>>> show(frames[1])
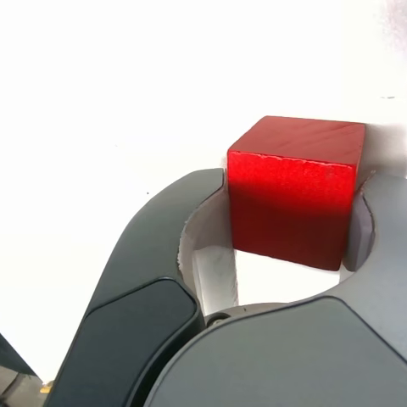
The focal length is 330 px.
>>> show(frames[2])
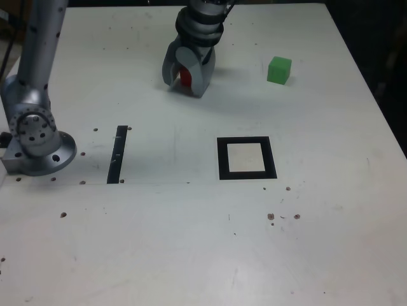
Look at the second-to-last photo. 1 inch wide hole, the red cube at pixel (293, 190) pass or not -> No
